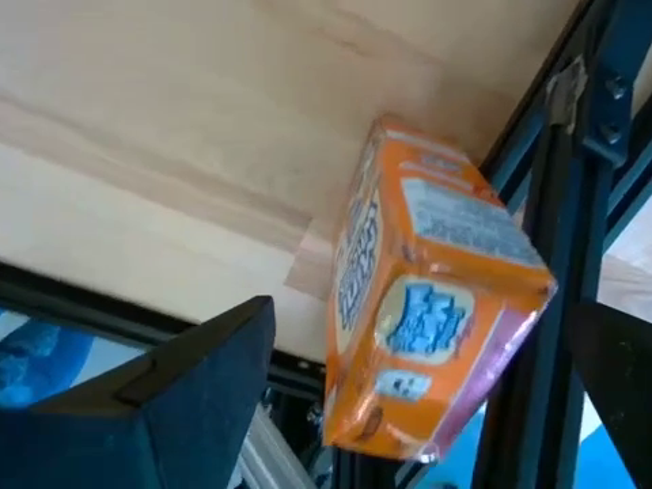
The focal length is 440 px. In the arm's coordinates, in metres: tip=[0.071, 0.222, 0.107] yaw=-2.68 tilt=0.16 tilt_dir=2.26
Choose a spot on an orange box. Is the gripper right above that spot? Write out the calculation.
Orange box: at (425, 272)
Spot straight below the gripper: (426, 316)
Error right in the picture ≈ -0.002 m
Error up in the picture ≈ 0.014 m
Picture right, in the arm's axes = (cos(yaw), sin(yaw)) = (cos(-2.68), sin(-2.68)) = (-0.895, -0.445)
Picture up, in the arm's axes = (-sin(yaw), cos(yaw)) = (0.445, -0.895)
Move = error right × picture right + error up × picture up = -0.002 × (-0.895, -0.445) + 0.014 × (0.445, -0.895) = (0.008, -0.012) m
Target = tip + move = (0.071, 0.222) + (0.008, -0.012) = (0.079, 0.210) m
Length of the move = √(0.008² + (-0.012)²) = 0.014 m
Lined up (within 0.02 m)? 0.014 < 0.02, so yes
